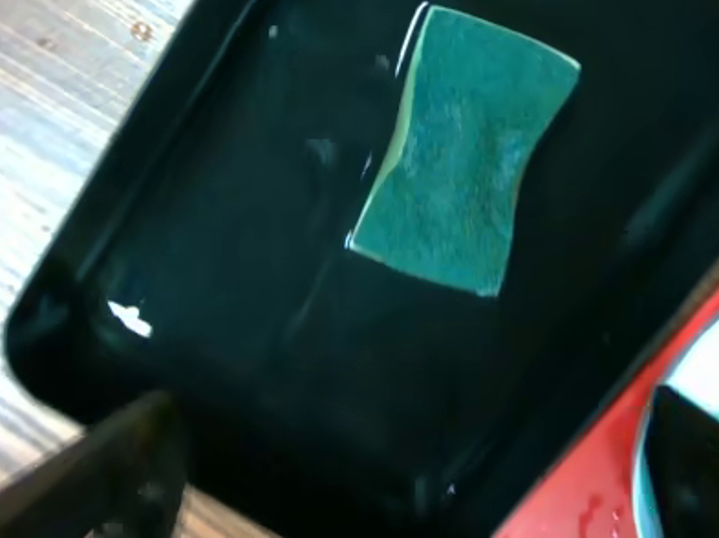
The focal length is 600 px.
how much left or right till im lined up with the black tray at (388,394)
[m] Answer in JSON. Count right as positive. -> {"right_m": -0.01}
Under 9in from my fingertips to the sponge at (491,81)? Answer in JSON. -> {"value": true}
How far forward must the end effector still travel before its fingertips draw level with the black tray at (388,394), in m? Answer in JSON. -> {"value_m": 0.12}
